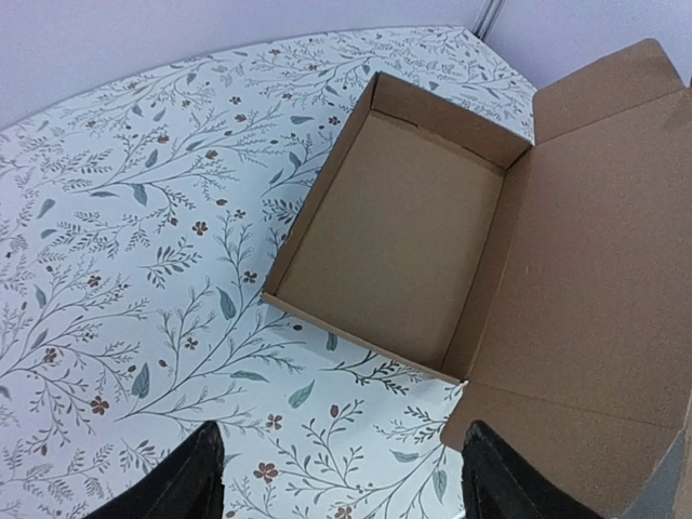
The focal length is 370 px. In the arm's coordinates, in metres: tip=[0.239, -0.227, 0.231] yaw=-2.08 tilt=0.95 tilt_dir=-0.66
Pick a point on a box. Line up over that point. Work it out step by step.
Box: pixel (489, 260)
Where the gripper would land: (291, 440)
Gap right in the image ≈ 0.189 m
Gap up in the image ≈ 0.170 m
Image right, in the arm's axes = (cos(yaw), sin(yaw)) = (cos(-2.08), sin(-2.08)) = (-0.487, -0.873)
Image up, in the arm's axes = (-sin(yaw), cos(yaw)) = (0.873, -0.487)
Move = gap right × image right + gap up × image up = 0.189 × (-0.487, -0.873) + 0.170 × (0.873, -0.487) = (0.056, -0.248) m
Target = tip + move = (0.239, -0.227) + (0.056, -0.248) = (0.295, -0.475) m
Length of the move = √(0.056² + (-0.248)²) = 0.254 m
Lined up already (within 0.02 m)? 0.254 ≥ 0.02, so no
